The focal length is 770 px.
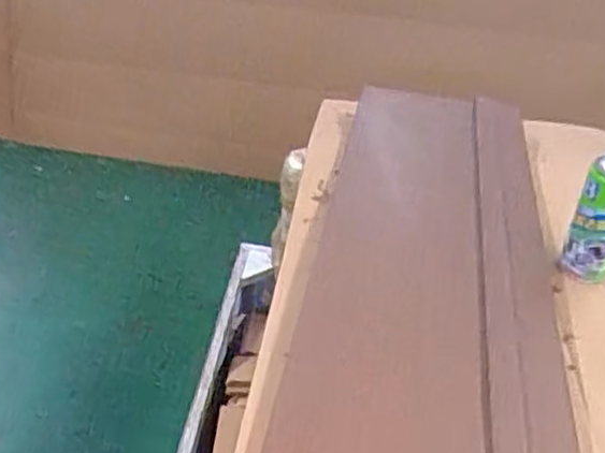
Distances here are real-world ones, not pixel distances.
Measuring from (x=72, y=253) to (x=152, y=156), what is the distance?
0.627m

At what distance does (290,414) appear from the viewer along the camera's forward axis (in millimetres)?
1263

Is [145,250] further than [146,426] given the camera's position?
Yes

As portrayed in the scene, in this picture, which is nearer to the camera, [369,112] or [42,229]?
[369,112]

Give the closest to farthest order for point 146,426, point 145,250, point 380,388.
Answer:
point 380,388 < point 146,426 < point 145,250

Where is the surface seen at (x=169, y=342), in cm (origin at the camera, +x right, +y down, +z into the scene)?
(-33.9, 29.6, 192.1)

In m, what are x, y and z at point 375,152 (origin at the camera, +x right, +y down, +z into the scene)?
(0.119, -0.122, 1.283)

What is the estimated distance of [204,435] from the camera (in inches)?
45.11

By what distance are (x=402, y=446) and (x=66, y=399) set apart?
0.982 meters

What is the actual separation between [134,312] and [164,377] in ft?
0.736

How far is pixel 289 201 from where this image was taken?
1.249m

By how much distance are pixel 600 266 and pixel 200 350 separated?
108.7 cm

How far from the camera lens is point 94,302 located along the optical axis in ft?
6.638

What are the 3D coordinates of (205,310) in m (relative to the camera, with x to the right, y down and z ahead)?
(-0.255, 0.222, 1.998)

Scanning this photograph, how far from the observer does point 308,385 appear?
126.3 centimetres

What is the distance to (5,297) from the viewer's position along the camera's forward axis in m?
2.029

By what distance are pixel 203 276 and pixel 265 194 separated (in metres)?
0.427

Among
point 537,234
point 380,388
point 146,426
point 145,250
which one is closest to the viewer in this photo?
point 537,234

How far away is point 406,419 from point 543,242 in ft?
1.137

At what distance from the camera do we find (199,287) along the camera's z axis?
6.740 feet

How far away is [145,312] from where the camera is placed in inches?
78.92

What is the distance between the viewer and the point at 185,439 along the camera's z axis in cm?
103.5

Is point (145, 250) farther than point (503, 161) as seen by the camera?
Yes
